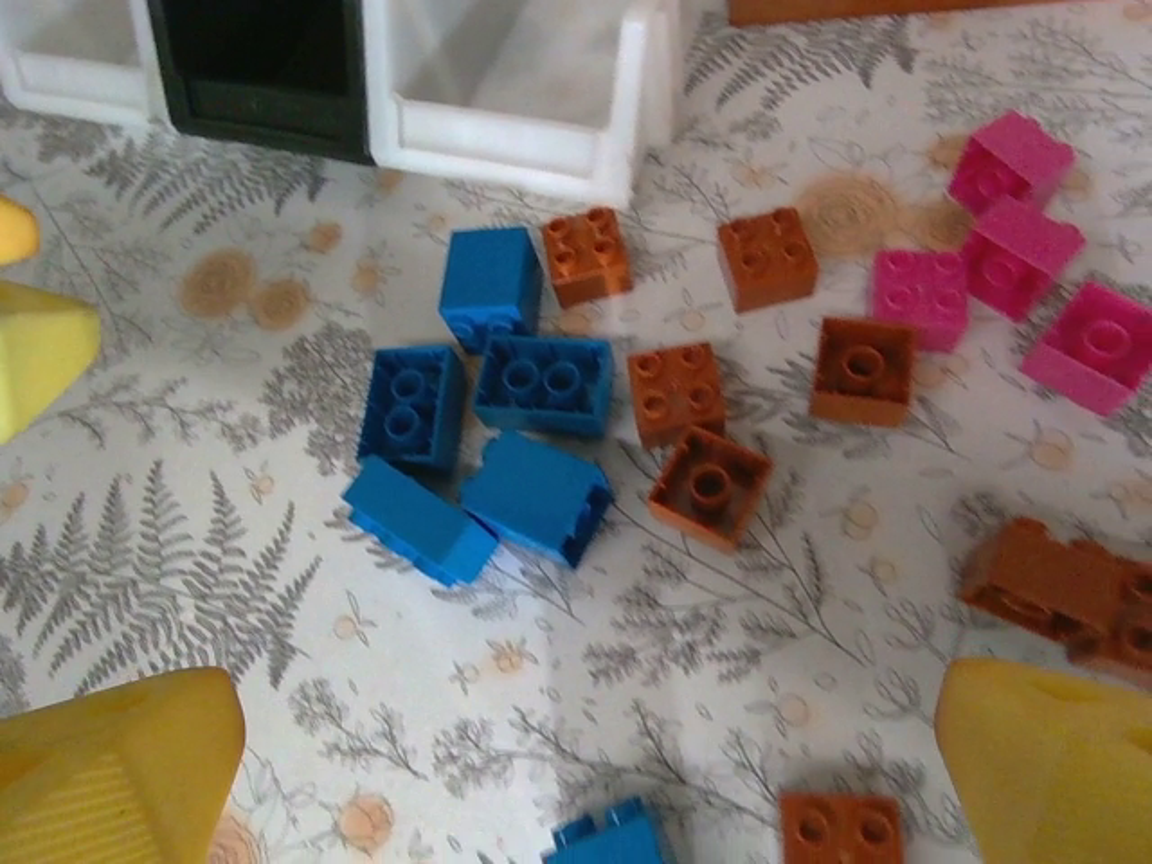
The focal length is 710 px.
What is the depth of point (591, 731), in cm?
23.0
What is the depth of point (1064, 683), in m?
0.083
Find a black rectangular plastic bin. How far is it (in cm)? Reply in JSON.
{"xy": [225, 81], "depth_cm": 32.8}
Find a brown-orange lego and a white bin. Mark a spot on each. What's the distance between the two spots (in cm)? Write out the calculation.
Brown-orange lego: pixel (710, 486), depth ≈ 24.1 cm
White bin: pixel (546, 98), depth ≈ 34.5 cm
Offset in the image plane ≈ 19.3 cm
Depth offset = 34.5 − 24.1 = 10.4 cm
Distance = √(offset in the image plane² + depth offset²) = √(19.3² + 10.4²) = 21.9 cm
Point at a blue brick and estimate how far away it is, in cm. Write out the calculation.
Location: (398, 512)
Opposite edges: (354, 484), (482, 568)
Apparent size = √((482 − 354)² + (568 − 484)²) = 153 px
Physical size ≈ 5.4 cm
Depth = focal length × physical size / apparent size = 710 × 5.4 / 153 = 25.1 cm
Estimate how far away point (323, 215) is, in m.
0.345
